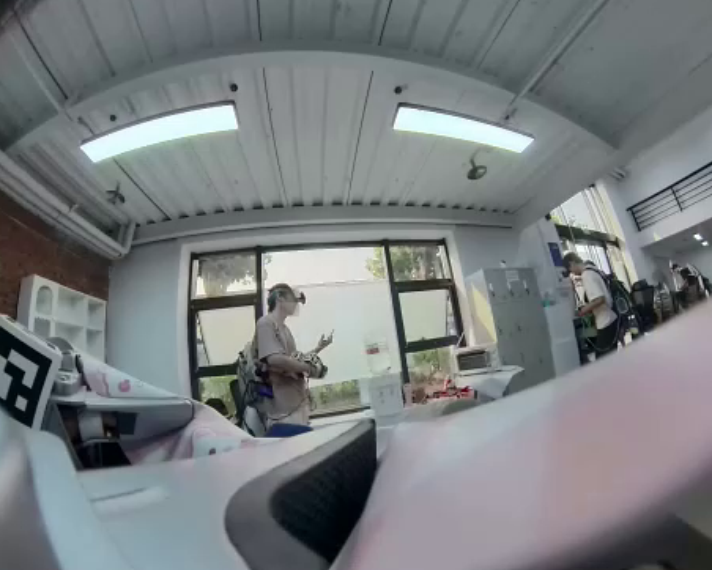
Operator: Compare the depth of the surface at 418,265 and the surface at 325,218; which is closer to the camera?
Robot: The surface at 325,218
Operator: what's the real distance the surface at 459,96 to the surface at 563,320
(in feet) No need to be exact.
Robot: 10 ft
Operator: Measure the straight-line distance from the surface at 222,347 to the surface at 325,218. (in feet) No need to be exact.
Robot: 7 ft
